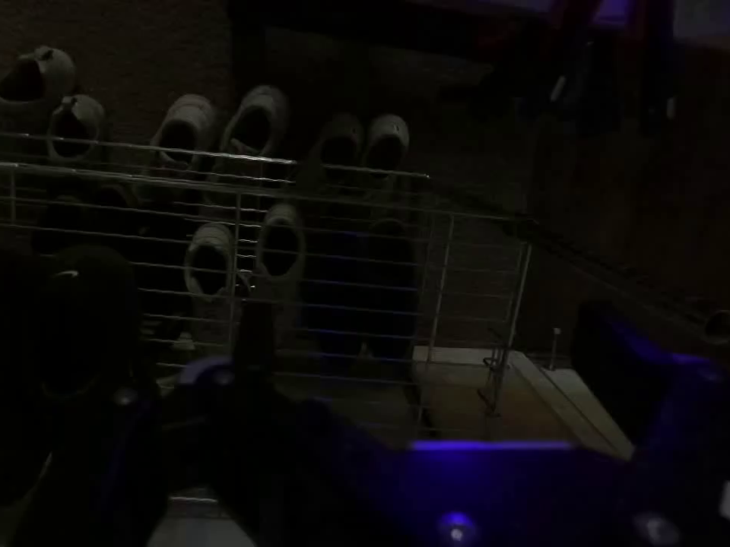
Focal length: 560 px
Prompt: From this vantage point, how far off is the worktop seen at (493, 399)?
Response: 0.75 meters

Prompt: Pixel (306, 157) — depth?
Response: 1.15 meters

Prompt: Which of pixel (711, 276) or pixel (207, 131) is the shorter distance from the camera?
Response: pixel (207, 131)

Prompt: Compare the depth of pixel (664, 175) and pixel (26, 238). Which is farther?
Response: pixel (664, 175)

